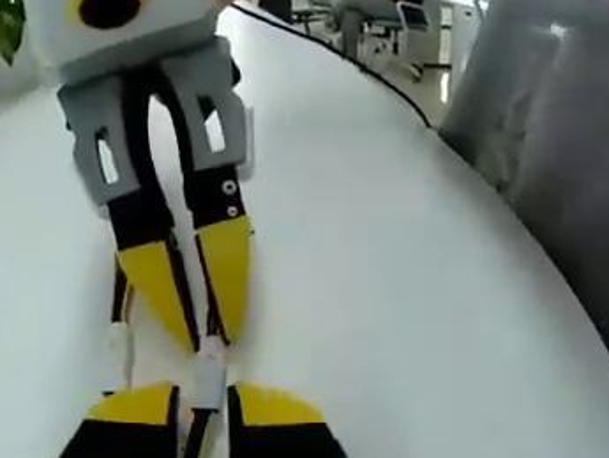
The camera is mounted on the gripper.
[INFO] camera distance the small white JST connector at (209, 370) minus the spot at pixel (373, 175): -135 mm
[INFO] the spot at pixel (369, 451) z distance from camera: 123 mm
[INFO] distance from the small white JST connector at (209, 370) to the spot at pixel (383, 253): 116 mm
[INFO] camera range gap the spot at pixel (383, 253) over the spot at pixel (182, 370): 63 mm
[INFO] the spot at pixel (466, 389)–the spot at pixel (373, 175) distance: 169 mm
